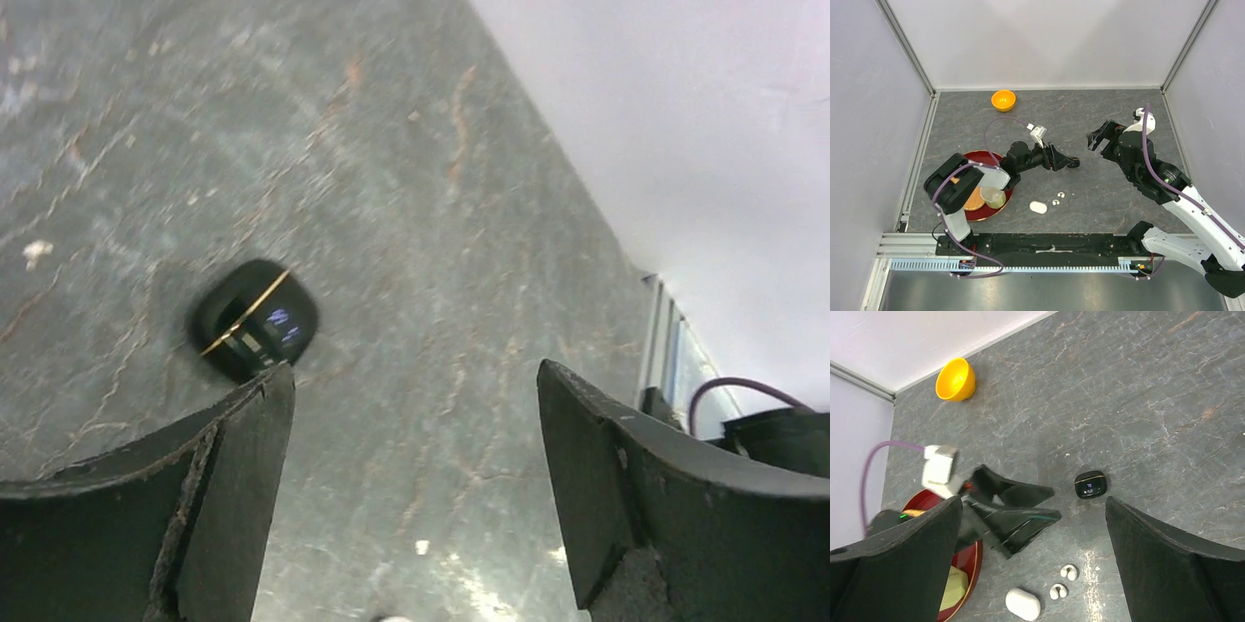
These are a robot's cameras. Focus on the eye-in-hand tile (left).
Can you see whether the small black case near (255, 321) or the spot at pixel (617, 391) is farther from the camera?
The spot at pixel (617, 391) lies farther out.

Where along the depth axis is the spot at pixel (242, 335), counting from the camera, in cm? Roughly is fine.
19 centimetres from the camera.

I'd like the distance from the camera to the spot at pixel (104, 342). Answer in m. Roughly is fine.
0.18 metres, roughly.

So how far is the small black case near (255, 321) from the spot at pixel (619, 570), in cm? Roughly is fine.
Estimated: 15 centimetres.

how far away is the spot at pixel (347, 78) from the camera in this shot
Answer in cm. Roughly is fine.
That's 33 centimetres.

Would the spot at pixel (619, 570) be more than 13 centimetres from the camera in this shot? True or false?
False

